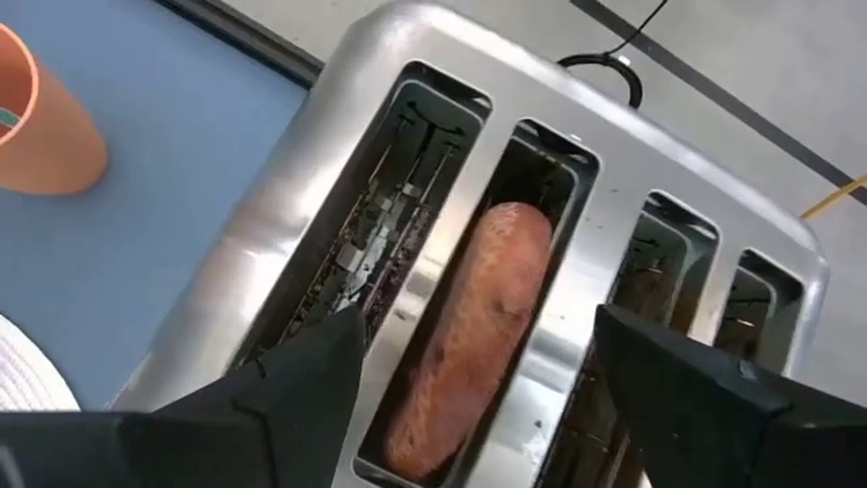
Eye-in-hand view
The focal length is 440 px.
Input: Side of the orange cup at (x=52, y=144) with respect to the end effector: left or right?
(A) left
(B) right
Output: A
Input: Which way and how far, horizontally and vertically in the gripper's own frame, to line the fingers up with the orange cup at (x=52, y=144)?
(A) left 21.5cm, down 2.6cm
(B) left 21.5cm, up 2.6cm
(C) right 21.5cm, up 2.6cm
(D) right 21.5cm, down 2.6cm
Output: B
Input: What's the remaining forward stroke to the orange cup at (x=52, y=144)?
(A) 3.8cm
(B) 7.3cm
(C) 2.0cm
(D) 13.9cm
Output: D
